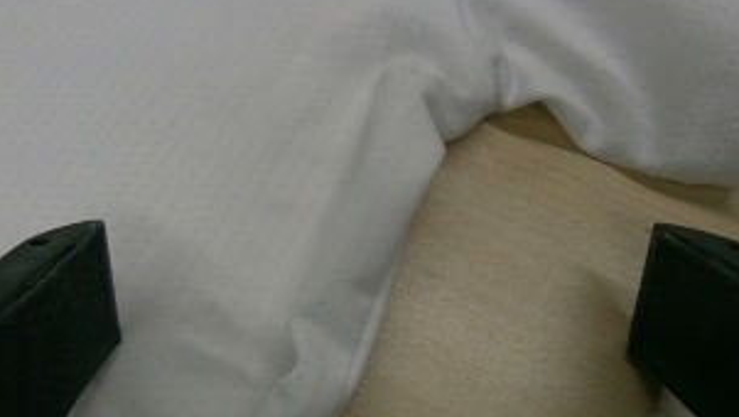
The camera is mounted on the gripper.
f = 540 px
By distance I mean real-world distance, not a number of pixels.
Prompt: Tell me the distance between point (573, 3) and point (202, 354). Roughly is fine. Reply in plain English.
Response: Going straight from point (573, 3) to point (202, 354) covers 108mm.

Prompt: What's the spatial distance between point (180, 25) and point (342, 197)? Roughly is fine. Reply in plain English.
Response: The real-world distance between point (180, 25) and point (342, 197) is approximately 59mm.

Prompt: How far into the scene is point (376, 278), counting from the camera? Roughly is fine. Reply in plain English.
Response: In this image, the depth of point (376, 278) is roughly 100mm.

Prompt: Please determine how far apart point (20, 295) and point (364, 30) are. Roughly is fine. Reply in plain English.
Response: The segment joining point (20, 295) and point (364, 30) has a length of 93mm.

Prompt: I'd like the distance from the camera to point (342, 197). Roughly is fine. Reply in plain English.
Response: From the lens, point (342, 197) is about 109mm away.

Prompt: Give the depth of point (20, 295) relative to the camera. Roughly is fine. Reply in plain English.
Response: From the look of it, point (20, 295) is 60mm from the camera.

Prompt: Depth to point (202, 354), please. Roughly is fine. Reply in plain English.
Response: The distance between the camera and point (202, 354) comes out to 97mm.

